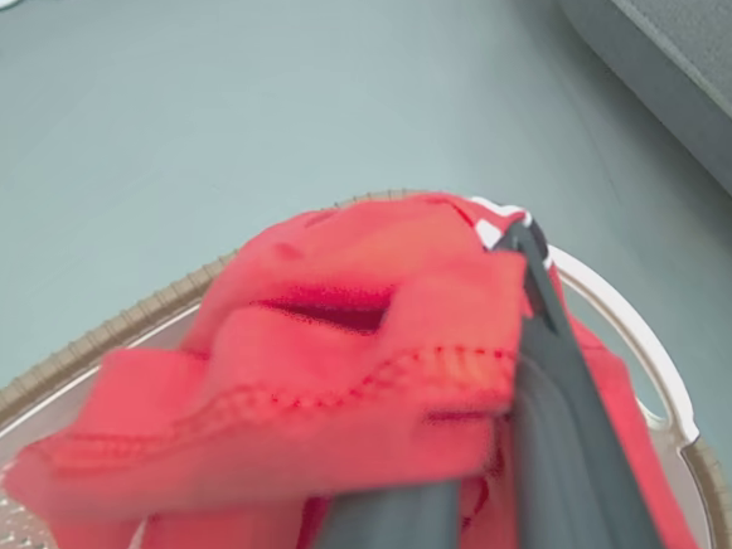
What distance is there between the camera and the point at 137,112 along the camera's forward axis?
0.481 meters

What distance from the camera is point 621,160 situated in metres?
0.486

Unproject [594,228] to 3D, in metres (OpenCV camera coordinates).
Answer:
(0.176, -0.034, 0.459)

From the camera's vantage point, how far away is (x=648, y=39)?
0.393 m

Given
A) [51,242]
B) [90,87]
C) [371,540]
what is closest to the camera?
[371,540]

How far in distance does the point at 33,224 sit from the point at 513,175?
329 mm

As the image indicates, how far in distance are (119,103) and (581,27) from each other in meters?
0.360

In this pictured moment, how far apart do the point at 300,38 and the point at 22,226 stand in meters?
0.243

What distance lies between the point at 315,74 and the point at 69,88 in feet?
0.574

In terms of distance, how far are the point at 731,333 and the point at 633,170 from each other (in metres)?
0.152

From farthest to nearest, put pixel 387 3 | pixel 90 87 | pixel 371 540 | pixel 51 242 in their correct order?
pixel 387 3, pixel 90 87, pixel 51 242, pixel 371 540

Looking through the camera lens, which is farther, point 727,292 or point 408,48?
point 408,48

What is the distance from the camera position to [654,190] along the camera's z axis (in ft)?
1.554

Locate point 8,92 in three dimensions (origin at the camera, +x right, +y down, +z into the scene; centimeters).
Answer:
(-25.2, -13.2, 48.3)

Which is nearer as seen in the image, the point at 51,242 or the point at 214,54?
the point at 51,242

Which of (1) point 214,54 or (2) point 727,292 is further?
(1) point 214,54

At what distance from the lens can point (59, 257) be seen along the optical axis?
435 millimetres

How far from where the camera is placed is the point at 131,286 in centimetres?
42.8

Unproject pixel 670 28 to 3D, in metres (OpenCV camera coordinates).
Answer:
(0.200, -0.163, 0.367)

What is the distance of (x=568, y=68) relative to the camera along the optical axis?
1.721ft

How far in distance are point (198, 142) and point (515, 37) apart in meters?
0.289

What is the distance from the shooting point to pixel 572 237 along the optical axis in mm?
454

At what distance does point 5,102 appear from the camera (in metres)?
0.479
